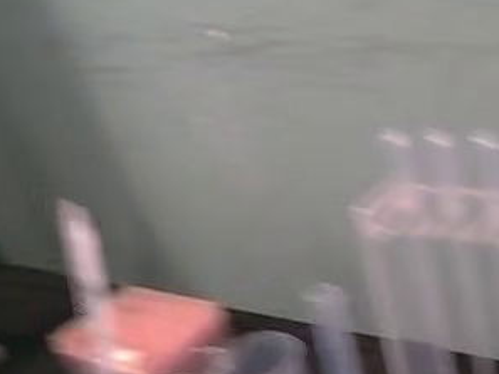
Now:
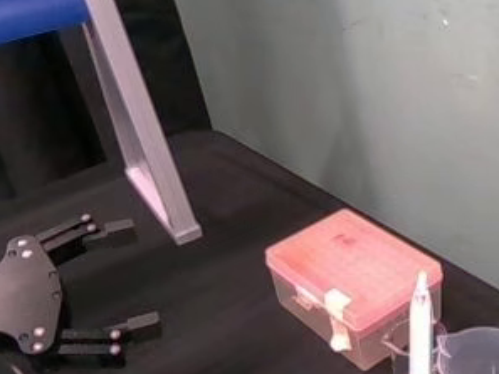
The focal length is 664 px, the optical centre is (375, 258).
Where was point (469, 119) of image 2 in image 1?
[246, 197]
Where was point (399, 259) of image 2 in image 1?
[181, 310]
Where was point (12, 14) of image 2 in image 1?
out of view
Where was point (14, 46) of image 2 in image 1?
out of view
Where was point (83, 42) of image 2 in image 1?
out of view
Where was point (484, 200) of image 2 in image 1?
[282, 266]
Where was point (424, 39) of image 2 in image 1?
[186, 137]
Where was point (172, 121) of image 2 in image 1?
out of view
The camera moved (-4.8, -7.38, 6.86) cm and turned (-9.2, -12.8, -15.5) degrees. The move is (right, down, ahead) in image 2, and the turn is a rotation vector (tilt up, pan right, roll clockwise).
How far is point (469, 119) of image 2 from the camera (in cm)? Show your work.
Match in image 1: (246, 197)
Lens distortion: small
Without the rotation = (246, 197) rotated by (9.2, 12.8, 15.5) degrees = (429, 77)
Disparity in y = 77 - 119 = -42 px
Pixels from centre = 77 - 258 = -181 px
Depth = (focal length * move down - pixels from centre * move ahead) / disparity = (664 * (-7.38) - (-181) * 6.86) / (-42) = (-4900.32 - (-1241.66)) / (-42) = -3658.66 / (-42) = 87.1 cm
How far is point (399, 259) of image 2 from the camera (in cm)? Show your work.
Match in image 1: (181, 310)
Lens distortion: small
Without the rotation = (181, 310) rotated by (9.2, 12.8, 15.5) degrees = (340, 172)
Disparity in y = 172 - 259 = -87 px
Pixels from centre = 172 - 258 = -86 px
Depth = (focal length * move down - pixels from centre * move ahead) / disparity = (664 * (-7.38) - (-86) * 6.86) / (-87) = (-4900.32 - (-589.96)) / (-87) = -4310.36 / (-87) = 49.5 cm
